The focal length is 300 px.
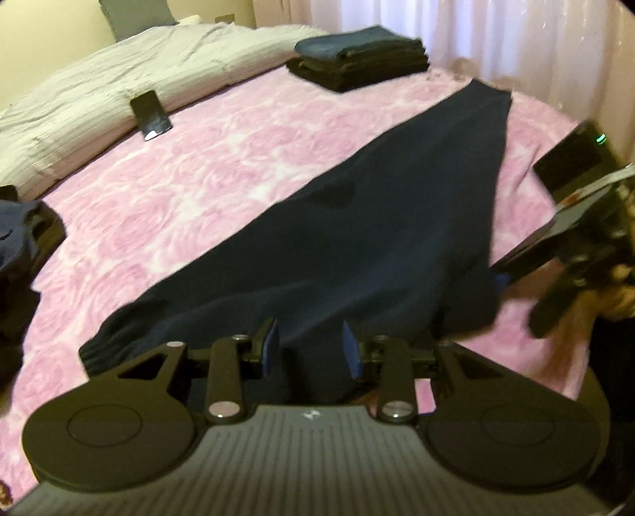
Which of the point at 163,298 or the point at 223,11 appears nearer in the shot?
the point at 163,298

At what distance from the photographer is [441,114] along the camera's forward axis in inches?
19.34

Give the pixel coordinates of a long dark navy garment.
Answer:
[358,239]

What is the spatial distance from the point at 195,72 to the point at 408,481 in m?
0.91

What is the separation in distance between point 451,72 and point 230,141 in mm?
700

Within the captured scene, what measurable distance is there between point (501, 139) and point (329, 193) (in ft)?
1.15

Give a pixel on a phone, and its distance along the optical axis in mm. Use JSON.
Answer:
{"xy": [152, 114], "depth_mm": 601}

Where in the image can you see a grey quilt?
(99, 91)

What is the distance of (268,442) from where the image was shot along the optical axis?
0.05m

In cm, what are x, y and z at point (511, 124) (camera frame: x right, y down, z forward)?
(41.6, -27.2, 46.8)

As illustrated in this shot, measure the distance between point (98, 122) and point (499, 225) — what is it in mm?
842

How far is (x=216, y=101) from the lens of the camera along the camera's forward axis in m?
0.69

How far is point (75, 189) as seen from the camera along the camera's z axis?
491 millimetres

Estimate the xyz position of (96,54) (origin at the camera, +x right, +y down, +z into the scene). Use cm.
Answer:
(-102.9, -96.1, 87.1)

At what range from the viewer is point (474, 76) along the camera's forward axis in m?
1.05

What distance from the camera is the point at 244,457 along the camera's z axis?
4.6 cm

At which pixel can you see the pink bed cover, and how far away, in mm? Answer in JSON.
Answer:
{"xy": [179, 178], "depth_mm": 444}

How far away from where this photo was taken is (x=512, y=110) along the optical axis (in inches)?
20.14

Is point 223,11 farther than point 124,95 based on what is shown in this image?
Yes

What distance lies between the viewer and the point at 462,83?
63.7 cm

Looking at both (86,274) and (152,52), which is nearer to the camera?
(86,274)
